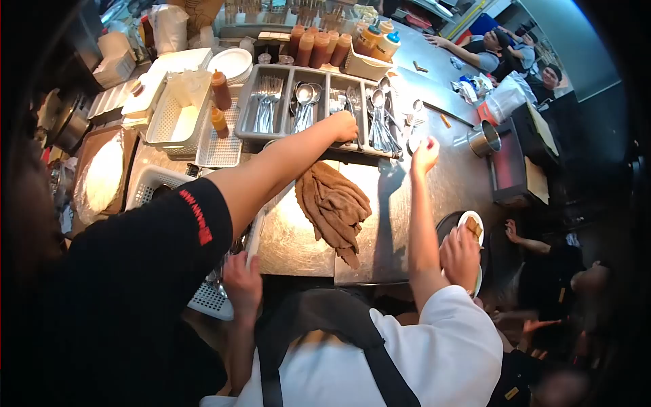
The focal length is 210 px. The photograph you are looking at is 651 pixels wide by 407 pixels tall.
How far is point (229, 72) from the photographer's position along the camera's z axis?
19.91 inches

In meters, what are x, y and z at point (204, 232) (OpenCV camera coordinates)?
(-0.132, 0.023, 0.191)

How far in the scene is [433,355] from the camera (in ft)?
0.57

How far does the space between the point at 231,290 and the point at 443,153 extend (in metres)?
0.90

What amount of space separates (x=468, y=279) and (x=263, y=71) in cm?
83.0

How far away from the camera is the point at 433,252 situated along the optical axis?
0.43 m

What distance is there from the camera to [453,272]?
0.39 metres

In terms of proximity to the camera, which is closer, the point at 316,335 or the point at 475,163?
the point at 316,335

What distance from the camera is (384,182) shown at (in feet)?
2.21

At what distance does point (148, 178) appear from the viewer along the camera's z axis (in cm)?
40.4

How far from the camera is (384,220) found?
0.67 m

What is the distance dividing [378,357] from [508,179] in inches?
41.36

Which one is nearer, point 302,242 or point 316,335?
point 316,335

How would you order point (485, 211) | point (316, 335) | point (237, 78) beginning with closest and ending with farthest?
1. point (316, 335)
2. point (237, 78)
3. point (485, 211)

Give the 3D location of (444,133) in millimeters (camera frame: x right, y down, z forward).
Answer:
(550, -367, 846)

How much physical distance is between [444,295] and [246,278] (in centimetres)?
37.0

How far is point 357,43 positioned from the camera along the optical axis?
0.56m

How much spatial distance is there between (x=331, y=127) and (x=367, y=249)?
0.38 m

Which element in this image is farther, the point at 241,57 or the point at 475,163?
the point at 475,163

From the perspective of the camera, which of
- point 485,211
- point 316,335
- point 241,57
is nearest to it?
point 316,335

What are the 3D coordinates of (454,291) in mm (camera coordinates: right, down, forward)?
(211, 137, 285)

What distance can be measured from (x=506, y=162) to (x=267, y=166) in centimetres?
111.4

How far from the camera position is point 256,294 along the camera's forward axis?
1.245 ft
